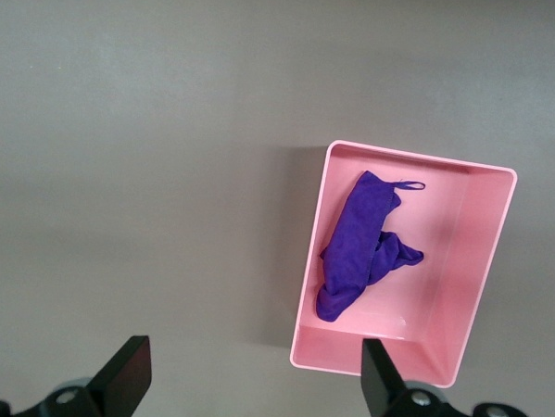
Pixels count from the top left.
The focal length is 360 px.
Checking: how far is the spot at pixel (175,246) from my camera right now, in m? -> Close to 0.580m.
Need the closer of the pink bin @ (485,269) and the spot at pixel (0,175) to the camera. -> The pink bin @ (485,269) is nearer the lens.
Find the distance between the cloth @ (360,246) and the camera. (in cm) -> Its depth is about 52.6cm.
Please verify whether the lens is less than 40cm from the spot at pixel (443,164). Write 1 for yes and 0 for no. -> 0
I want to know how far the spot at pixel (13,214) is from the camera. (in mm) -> About 580mm from the camera.
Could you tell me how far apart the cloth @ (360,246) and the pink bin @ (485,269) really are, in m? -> It comes to 0.166m.
